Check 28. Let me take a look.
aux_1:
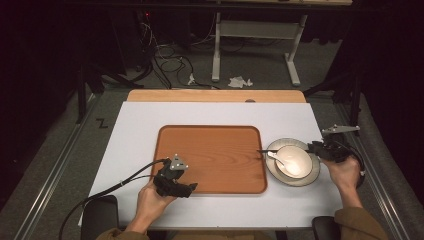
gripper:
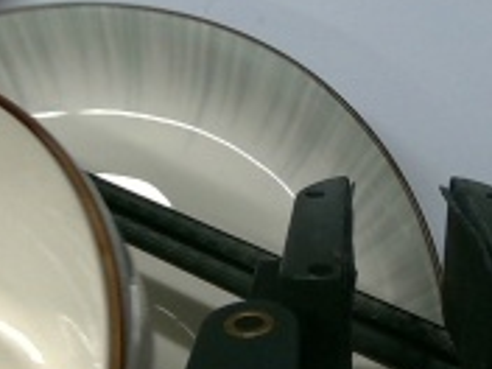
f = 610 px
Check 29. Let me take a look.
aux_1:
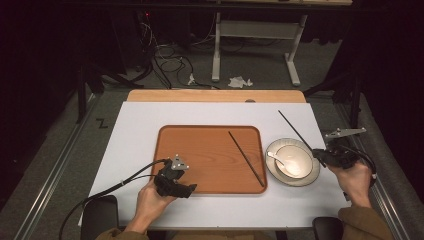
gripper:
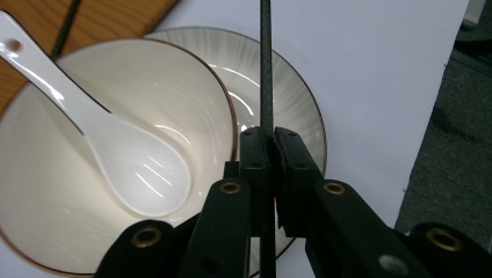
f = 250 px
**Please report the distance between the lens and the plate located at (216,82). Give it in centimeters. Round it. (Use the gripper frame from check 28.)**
17 cm

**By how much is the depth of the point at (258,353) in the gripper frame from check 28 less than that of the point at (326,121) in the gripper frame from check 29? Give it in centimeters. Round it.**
13 cm

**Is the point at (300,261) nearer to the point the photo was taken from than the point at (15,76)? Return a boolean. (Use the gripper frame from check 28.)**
True

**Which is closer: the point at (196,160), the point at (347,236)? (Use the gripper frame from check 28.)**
The point at (347,236)

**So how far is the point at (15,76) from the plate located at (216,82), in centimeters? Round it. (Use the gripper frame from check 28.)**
5 cm

